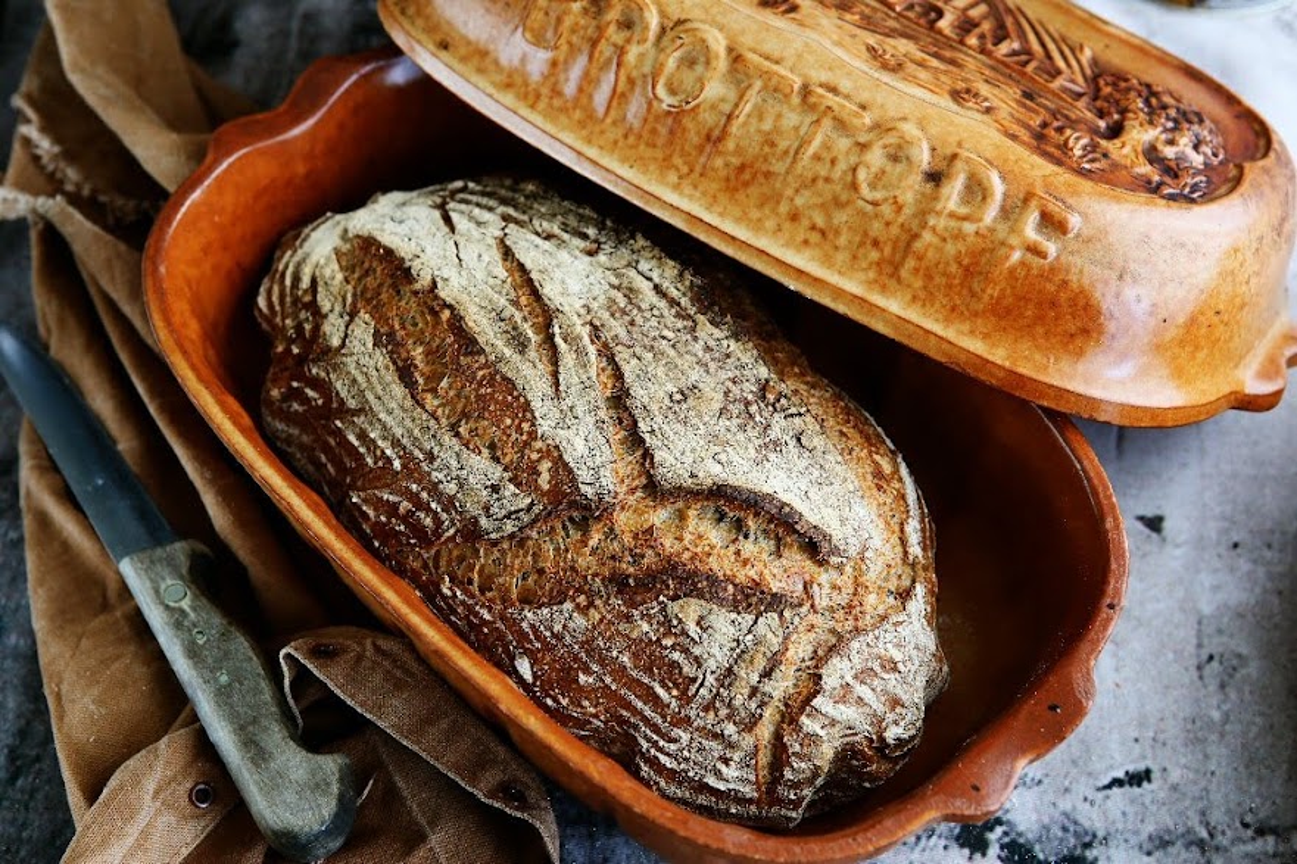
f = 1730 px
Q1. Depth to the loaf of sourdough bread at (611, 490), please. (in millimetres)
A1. The loaf of sourdough bread at (611, 490) sits about 536 mm away.

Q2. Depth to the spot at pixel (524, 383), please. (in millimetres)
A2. The spot at pixel (524, 383) sits about 553 mm away.

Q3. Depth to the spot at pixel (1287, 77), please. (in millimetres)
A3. The spot at pixel (1287, 77) sits about 700 mm away.

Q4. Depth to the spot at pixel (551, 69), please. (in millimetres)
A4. The spot at pixel (551, 69) sits about 567 mm away.

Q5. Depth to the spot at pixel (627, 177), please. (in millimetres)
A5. The spot at pixel (627, 177) sits about 559 mm away.

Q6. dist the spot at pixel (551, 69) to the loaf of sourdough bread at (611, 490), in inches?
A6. Estimated: 5.6 in.

